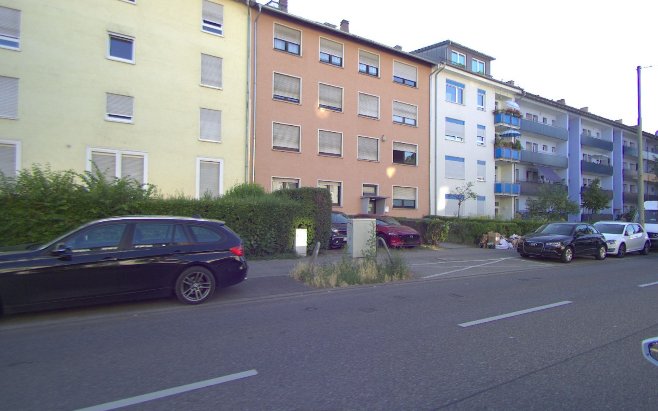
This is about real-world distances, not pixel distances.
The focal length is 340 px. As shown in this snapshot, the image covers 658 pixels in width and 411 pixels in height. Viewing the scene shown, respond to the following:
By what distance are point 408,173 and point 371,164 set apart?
10.6 feet

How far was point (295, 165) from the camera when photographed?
19631 mm

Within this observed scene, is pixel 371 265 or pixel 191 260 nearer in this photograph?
pixel 191 260

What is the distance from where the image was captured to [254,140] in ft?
60.4

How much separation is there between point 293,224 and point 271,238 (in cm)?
227

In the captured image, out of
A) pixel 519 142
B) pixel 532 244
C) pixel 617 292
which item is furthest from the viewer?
pixel 519 142

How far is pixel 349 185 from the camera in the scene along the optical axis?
21552mm

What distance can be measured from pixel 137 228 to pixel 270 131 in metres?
13.4

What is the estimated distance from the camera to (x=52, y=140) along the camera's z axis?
14114 millimetres

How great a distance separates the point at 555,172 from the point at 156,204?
128ft

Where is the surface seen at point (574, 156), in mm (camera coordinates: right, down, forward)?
(26314, -5389, 36525)

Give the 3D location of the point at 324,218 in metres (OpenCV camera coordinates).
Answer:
(-0.26, 0.36, 11.86)

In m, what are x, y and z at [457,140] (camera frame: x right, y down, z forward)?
(9.94, -5.10, 26.72)

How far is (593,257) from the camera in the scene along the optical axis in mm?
12865

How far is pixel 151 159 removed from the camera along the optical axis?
15.9m

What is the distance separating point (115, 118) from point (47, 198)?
860cm

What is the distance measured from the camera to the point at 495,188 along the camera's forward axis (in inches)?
1124

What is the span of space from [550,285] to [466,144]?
22.0 meters

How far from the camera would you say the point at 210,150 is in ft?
56.6

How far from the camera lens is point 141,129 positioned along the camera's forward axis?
51.6 ft

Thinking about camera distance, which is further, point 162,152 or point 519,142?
point 519,142

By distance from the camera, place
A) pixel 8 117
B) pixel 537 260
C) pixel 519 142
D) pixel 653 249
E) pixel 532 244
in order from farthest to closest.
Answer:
pixel 519 142
pixel 653 249
pixel 8 117
pixel 532 244
pixel 537 260

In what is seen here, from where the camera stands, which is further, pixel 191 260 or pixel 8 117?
pixel 8 117
